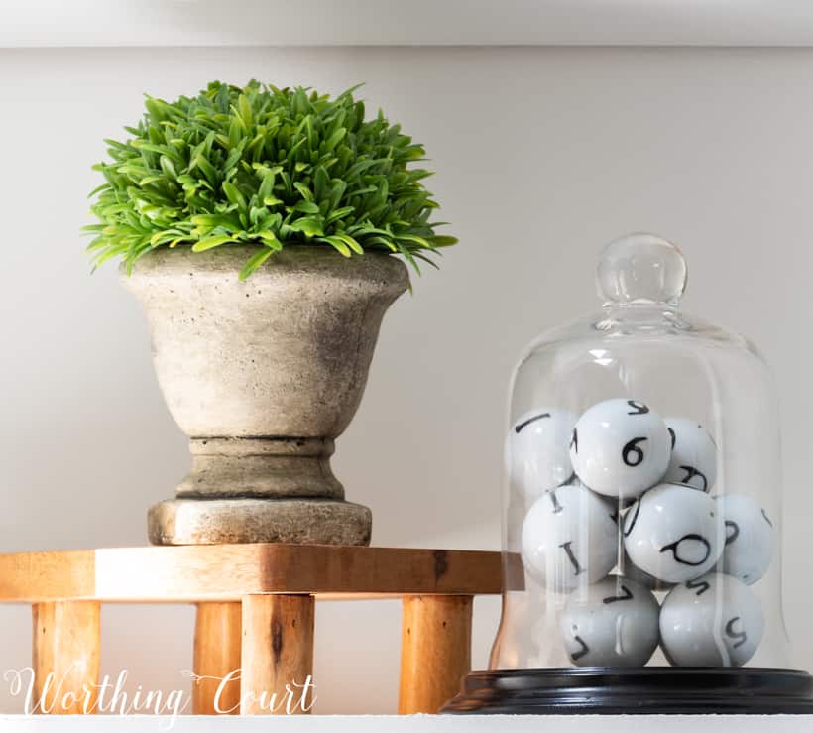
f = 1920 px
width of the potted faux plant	13.5 centimetres
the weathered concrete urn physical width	12.6 centimetres
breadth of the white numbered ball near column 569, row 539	4.2 centimetres
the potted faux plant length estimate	19.9 centimetres
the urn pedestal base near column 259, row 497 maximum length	9.5 centimetres
